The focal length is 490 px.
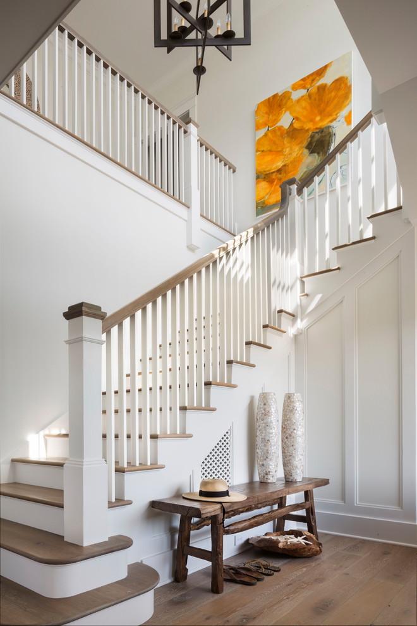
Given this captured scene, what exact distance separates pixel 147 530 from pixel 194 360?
3.10 ft

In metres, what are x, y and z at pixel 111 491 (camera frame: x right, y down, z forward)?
(-0.46, 0.84, 2.29)

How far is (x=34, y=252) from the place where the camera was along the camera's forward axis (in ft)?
11.4

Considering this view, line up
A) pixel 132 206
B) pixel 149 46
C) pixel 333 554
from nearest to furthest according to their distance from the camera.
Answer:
pixel 333 554
pixel 132 206
pixel 149 46

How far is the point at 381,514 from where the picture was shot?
10.9 ft

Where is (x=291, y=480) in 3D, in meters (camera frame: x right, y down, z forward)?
(0.55, 1.11, 3.23)

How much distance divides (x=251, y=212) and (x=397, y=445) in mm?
3411

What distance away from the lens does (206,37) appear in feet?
8.50

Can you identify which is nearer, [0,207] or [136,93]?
[0,207]

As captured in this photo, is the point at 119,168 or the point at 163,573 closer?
the point at 163,573

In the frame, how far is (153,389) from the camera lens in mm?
2588

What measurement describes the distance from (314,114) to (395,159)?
307 cm

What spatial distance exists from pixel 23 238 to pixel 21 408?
1172 millimetres

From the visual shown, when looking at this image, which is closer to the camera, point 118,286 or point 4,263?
point 4,263

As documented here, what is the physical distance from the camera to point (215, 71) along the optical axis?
6488 millimetres

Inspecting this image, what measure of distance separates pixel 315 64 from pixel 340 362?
3.46 metres

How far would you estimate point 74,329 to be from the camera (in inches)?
87.7

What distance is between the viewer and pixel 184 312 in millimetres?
2859

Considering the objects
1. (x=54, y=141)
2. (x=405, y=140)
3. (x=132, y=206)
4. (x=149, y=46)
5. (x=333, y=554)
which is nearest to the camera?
(x=405, y=140)

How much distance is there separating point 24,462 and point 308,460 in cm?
208

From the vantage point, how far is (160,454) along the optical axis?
8.44ft

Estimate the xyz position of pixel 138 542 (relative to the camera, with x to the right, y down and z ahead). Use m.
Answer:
(-0.34, 1.13, 2.39)

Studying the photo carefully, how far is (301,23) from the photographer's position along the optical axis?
5.52 meters
